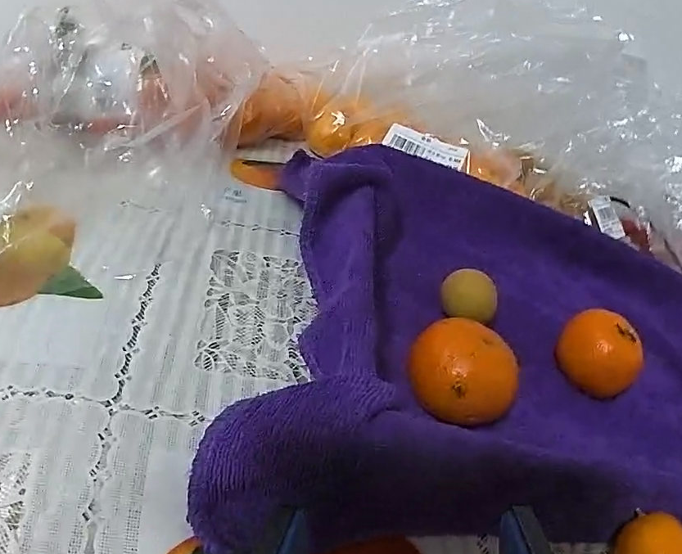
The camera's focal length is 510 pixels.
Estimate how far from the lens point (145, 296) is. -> 19.3 centimetres from the camera.
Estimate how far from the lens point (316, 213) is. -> 22.1 centimetres from the camera.
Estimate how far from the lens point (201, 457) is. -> 12.2 centimetres from the camera.
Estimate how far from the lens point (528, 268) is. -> 30.3 centimetres from the camera.
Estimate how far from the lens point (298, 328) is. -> 20.4 centimetres from the camera.
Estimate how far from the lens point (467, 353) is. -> 16.8 centimetres from the camera.
